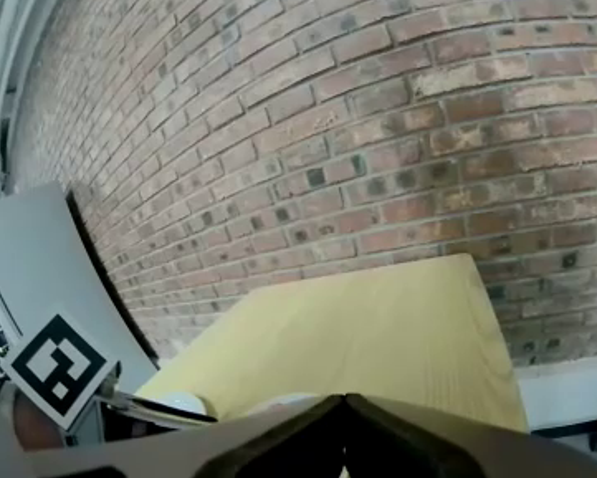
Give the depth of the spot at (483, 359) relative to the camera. The spot at (483, 359) sits about 7.9 inches away.
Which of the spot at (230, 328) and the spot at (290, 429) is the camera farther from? The spot at (230, 328) is farther.
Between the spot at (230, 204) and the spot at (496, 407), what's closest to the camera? The spot at (496, 407) is closest.
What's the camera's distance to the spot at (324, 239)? Approximately 24.3 inches.
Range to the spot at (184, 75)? The camera is 25.2 inches from the spot at (184, 75).
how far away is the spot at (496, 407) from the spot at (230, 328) They're about 20.7 inches apart.
